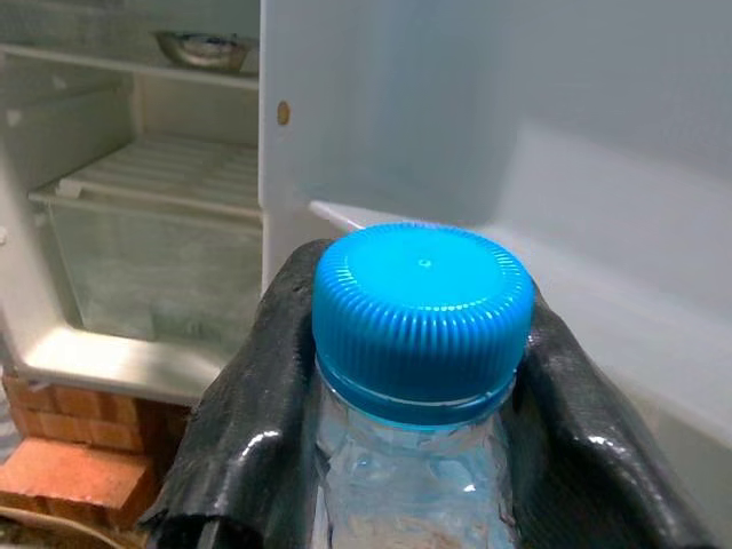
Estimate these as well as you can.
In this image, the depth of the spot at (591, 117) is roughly 22.4 cm.
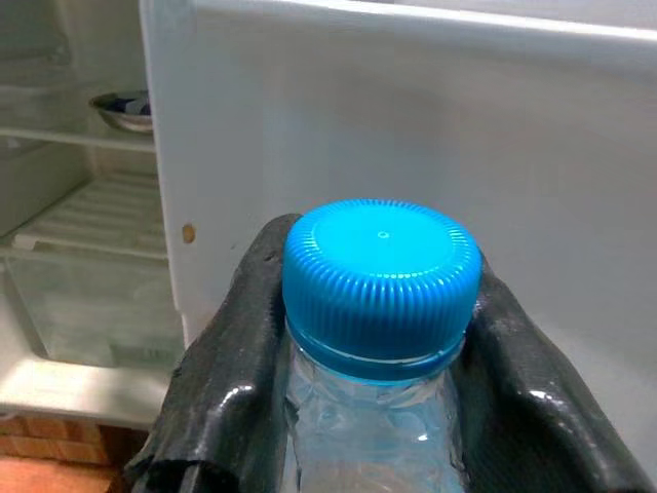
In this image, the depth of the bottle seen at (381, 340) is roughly 5.8 cm.
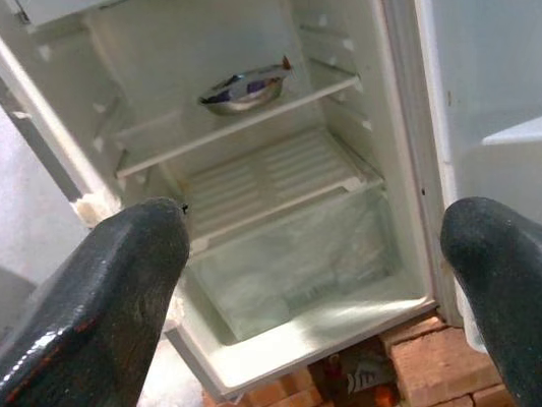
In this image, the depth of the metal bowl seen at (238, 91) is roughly 63.8 cm.
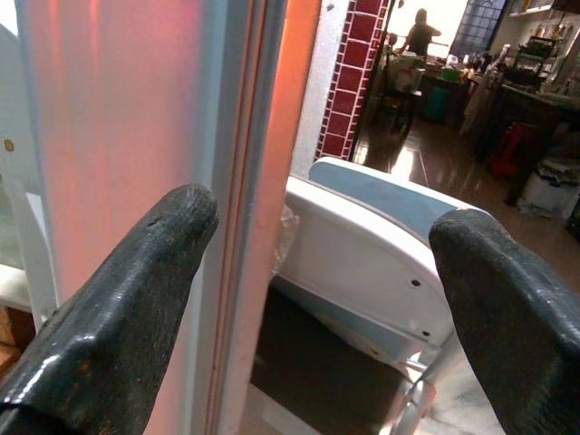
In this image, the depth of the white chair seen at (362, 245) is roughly 32.6 cm.
